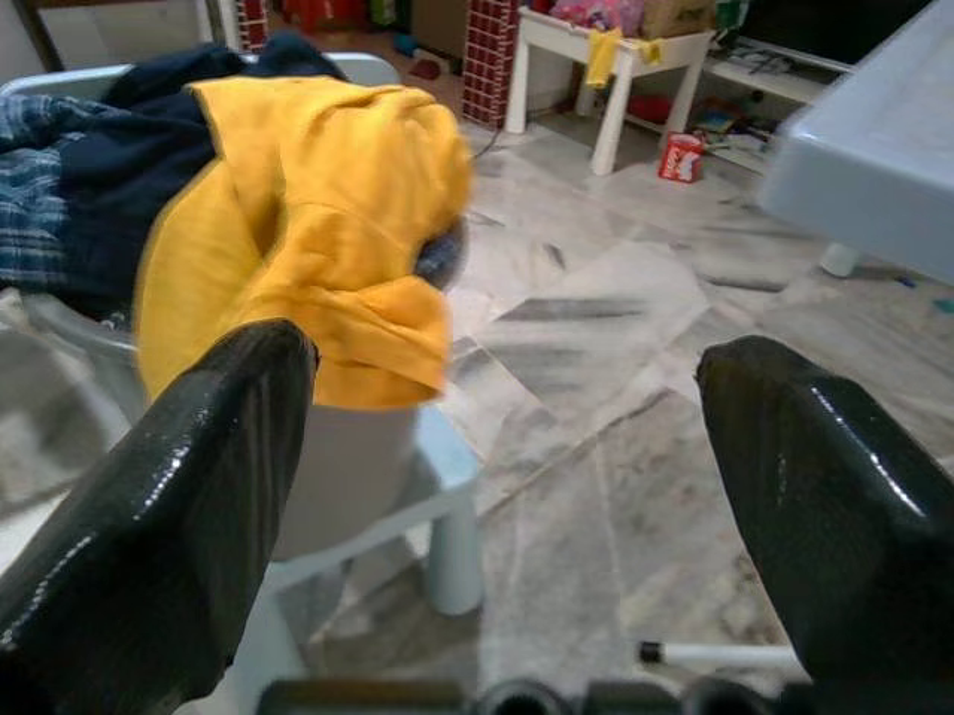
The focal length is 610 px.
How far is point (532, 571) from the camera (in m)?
0.925
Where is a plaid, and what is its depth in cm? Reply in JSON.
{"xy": [38, 125], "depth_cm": 39.8}
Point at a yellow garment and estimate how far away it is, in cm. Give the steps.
Position in the image: (303, 227)
Edges: (153, 226), (414, 258)
Span in pixels = √((414 − 153)² + (258 − 226)²) = 263 px
Physical span ≈ 14.4 cm
Distance = focal length × physical span / span in pixels = 610 × 14.4 / 263 = 33.4 cm
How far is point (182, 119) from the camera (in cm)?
35.7
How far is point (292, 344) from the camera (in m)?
0.090
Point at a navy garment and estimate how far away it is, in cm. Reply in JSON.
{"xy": [137, 157], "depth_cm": 34.5}
